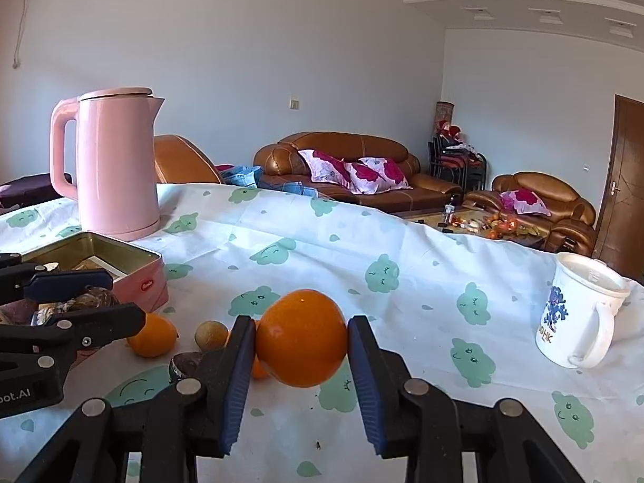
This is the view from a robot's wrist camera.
- Find the pink kettle in the image. Is the orange at (302, 333) to the right or left of it?
- Right
- Would the robot find the orange at (302, 333) narrow enough for its fingers, which open to 6 centimetres?
- Yes
- To reach the orange at (302, 333) in this image, which way should the pink kettle go vertically?
- Down
